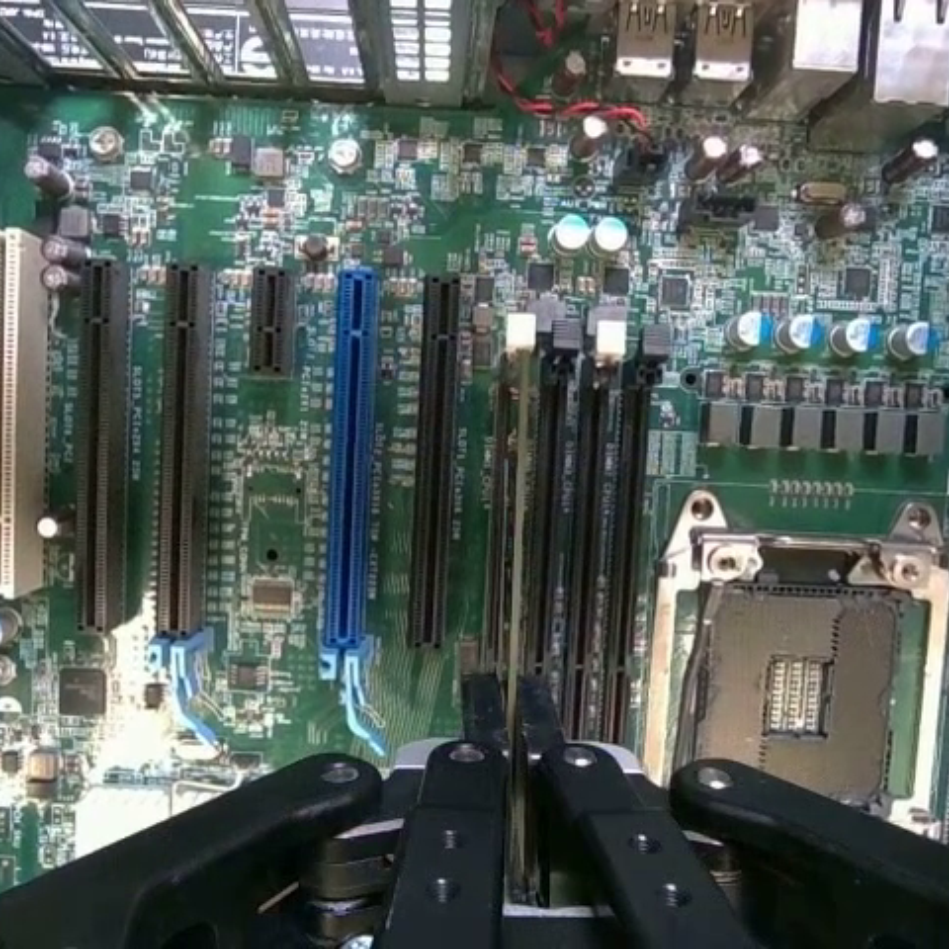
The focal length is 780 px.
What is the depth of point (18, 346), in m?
0.176
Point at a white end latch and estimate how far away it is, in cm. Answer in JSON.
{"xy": [518, 333], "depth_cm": 17.3}
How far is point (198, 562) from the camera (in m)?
0.189
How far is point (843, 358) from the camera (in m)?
0.193
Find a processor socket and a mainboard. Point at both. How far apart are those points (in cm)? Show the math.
Processor socket: at (797, 694), depth ≈ 19.8 cm
Mainboard: at (261, 515), depth ≈ 19.3 cm
Difference across the image ≈ 14.3 cm
Depth difference = 19.8 − 19.3 = 0.5 cm
Distance = √(difference across the image² + depth difference²) = √(14.3² + 0.5²) = 14.3 cm
